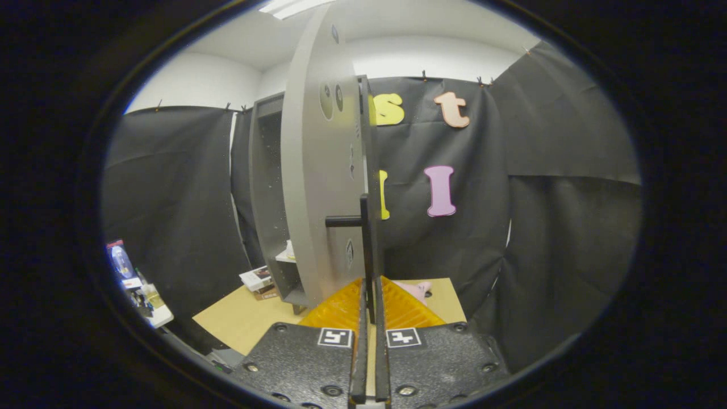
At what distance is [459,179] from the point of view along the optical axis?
918 millimetres

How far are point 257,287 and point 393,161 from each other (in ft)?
3.33

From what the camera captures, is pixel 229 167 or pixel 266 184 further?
pixel 229 167

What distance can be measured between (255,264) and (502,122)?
77.11 inches

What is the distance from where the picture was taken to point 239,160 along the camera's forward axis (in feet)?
3.44

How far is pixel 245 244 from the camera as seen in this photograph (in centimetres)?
111.4

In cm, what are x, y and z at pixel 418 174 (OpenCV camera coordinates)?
(26.6, -23.4, 96.2)

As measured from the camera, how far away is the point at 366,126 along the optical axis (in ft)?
1.36

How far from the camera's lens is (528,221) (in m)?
0.71

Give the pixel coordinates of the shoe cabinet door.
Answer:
[318,170]

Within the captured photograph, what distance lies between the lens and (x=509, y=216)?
889mm

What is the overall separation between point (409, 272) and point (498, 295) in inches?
26.40

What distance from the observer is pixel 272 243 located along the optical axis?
58.9 centimetres

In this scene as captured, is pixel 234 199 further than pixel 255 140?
Yes

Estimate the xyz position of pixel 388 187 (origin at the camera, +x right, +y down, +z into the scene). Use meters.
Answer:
(0.105, -0.154, 1.002)

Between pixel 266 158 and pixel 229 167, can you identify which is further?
pixel 229 167

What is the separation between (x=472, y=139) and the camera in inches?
33.99

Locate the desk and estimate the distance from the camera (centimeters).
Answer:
(244, 318), 54.2 centimeters

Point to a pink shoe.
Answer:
[417, 289]

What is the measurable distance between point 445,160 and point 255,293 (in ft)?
4.12
